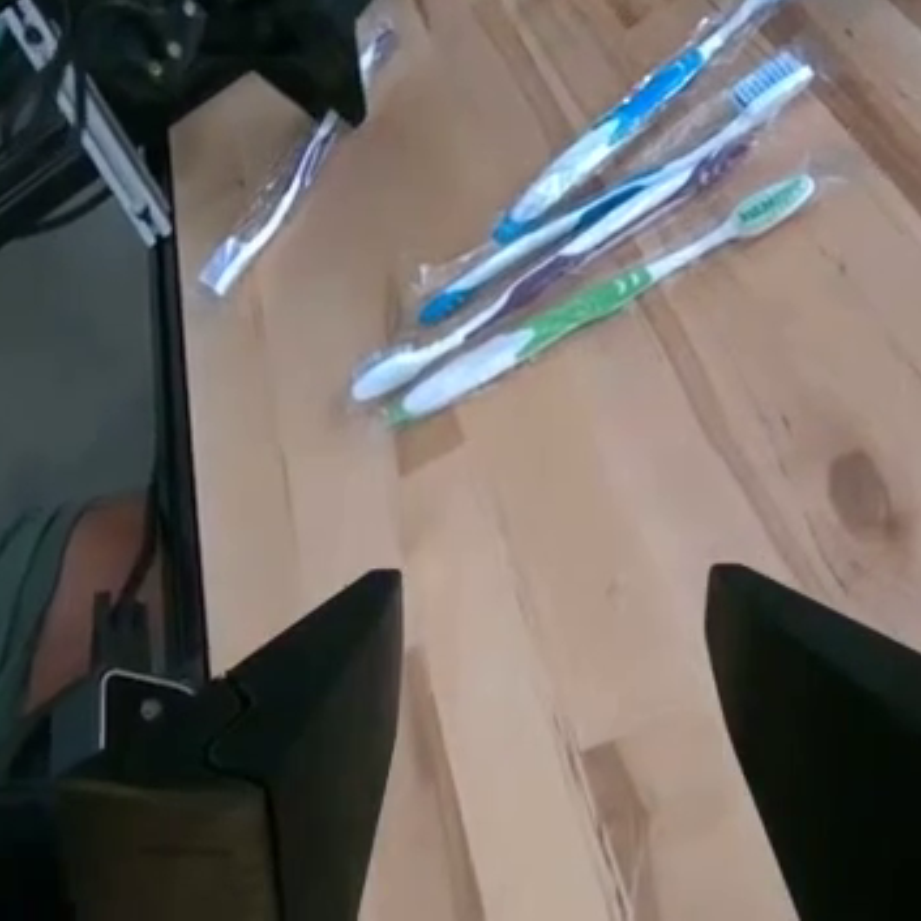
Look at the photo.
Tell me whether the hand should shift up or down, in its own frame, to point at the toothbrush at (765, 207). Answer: It's up.
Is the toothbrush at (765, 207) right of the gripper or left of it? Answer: The toothbrush at (765, 207)? right.
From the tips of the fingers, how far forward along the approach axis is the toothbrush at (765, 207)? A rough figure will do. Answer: Around 23 centimetres to go.
